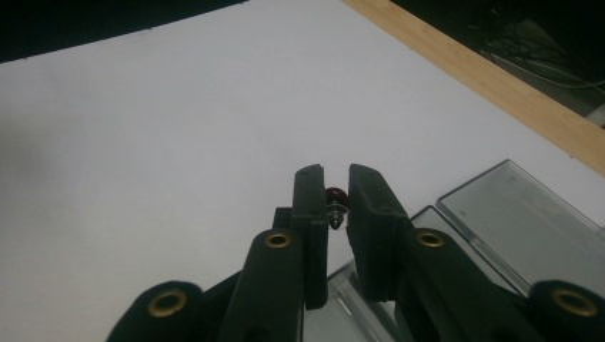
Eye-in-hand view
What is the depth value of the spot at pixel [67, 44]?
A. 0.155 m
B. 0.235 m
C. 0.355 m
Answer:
C.
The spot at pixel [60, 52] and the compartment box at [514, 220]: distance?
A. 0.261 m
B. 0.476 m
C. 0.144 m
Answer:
B.
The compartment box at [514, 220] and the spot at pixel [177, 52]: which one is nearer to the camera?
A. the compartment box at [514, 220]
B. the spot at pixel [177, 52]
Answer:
A.
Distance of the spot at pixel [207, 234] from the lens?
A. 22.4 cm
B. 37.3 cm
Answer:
A.
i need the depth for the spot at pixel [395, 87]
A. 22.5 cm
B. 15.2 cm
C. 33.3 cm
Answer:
C.
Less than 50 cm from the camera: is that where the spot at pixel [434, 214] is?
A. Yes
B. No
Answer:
A.
